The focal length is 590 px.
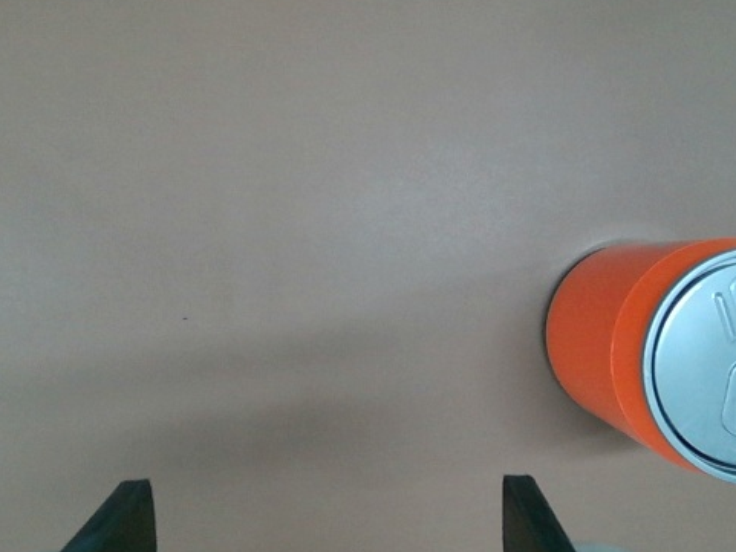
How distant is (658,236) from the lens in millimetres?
605

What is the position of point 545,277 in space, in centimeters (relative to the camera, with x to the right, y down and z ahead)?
(18.2, 0.1, 60.7)

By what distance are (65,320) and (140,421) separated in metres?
0.131

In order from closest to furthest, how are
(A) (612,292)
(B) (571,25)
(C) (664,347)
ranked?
1. (C) (664,347)
2. (A) (612,292)
3. (B) (571,25)

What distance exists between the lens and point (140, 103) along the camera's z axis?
60.6 cm

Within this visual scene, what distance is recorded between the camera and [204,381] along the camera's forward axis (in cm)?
61.3

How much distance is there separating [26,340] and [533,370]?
527 millimetres

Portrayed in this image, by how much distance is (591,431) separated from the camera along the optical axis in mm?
612

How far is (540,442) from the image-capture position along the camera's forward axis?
0.612 m

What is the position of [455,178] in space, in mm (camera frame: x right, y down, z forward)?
(89, -100, 605)

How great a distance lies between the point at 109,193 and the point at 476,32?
412 mm

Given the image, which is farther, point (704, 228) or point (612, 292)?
point (704, 228)

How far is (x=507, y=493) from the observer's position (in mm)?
162

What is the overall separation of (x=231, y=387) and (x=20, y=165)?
1.043 ft

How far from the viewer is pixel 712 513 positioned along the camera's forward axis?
61.3 cm

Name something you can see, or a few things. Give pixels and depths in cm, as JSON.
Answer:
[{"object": "orange canister", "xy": [709, 357], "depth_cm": 40.5}]

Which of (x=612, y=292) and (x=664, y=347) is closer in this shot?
(x=664, y=347)

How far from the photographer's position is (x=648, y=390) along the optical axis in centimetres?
40.8
